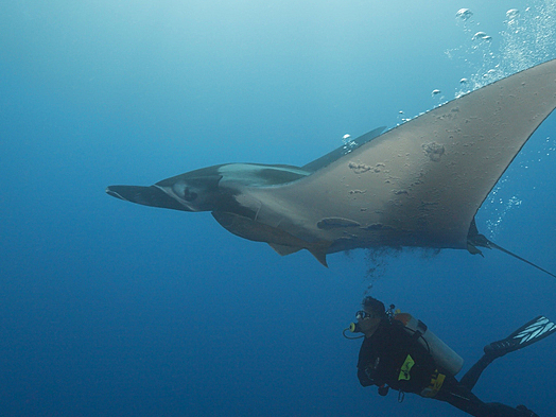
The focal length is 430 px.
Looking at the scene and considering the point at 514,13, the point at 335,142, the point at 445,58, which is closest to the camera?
the point at 514,13

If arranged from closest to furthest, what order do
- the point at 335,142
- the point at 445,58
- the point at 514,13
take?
the point at 514,13 < the point at 445,58 < the point at 335,142

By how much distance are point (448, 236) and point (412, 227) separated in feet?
0.92

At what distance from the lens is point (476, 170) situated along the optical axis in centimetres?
263

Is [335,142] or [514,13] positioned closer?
[514,13]

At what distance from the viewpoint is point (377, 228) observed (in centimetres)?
348

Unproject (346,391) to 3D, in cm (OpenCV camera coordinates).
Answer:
(407, 1088, 2642)

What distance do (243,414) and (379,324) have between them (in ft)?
81.8

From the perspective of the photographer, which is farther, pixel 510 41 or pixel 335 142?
pixel 335 142

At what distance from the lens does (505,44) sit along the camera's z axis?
23048 millimetres

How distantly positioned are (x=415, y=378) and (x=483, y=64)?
33.9 metres

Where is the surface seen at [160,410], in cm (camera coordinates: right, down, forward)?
(-718, 1228, 2662)

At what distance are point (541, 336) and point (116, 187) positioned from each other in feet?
15.3

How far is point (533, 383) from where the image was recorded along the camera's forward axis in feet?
91.0

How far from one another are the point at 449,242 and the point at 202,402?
90.1 ft

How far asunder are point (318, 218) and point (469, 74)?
3380 centimetres

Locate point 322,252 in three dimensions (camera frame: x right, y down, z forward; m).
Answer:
(0.39, 0.38, 3.85)

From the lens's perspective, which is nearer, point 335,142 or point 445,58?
point 445,58

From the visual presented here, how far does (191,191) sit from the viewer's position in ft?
11.1

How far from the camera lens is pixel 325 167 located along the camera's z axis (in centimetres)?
275

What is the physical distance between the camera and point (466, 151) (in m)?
2.54

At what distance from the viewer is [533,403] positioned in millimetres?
25927

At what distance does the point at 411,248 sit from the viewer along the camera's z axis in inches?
172
